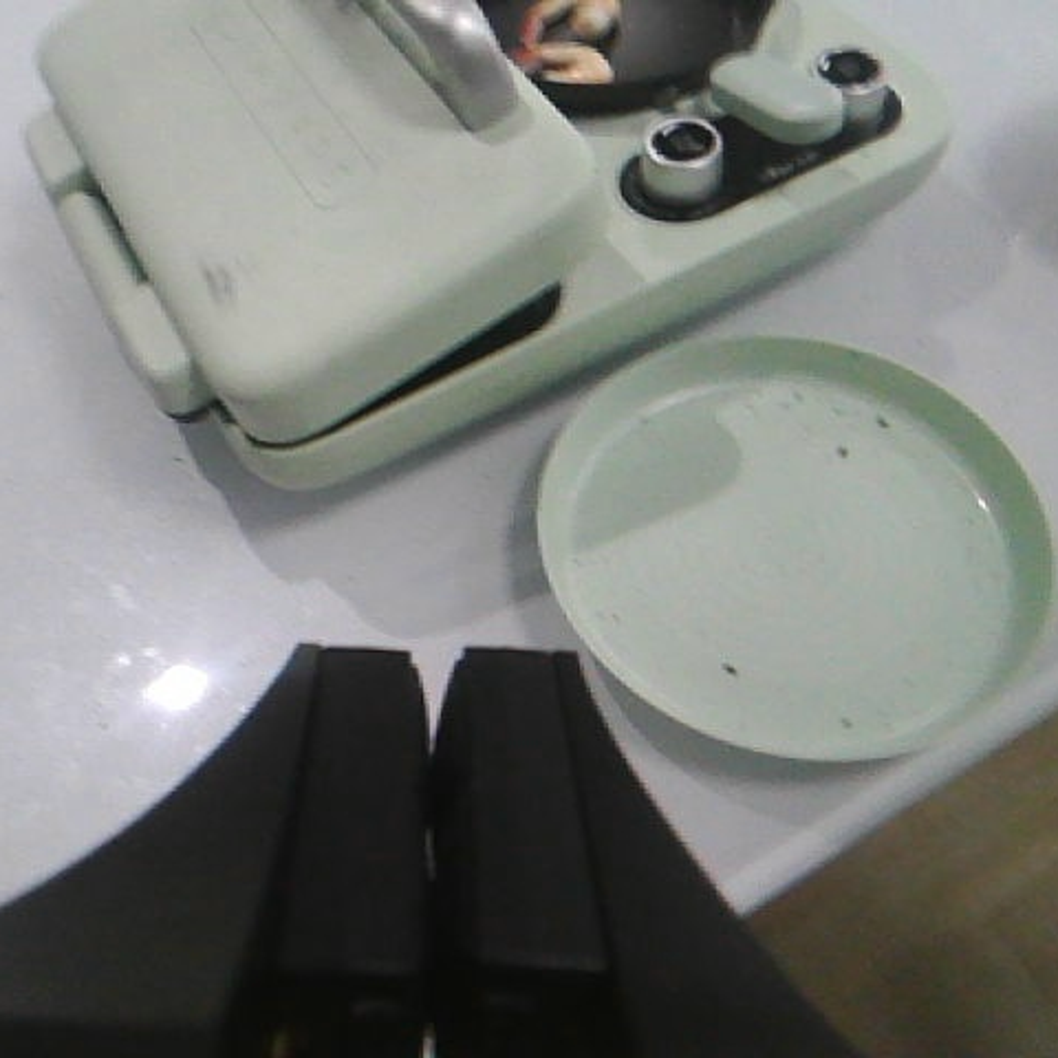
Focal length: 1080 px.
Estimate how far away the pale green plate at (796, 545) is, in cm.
38.5
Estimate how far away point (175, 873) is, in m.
0.07
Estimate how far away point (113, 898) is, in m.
0.07
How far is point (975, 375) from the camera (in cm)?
45.6
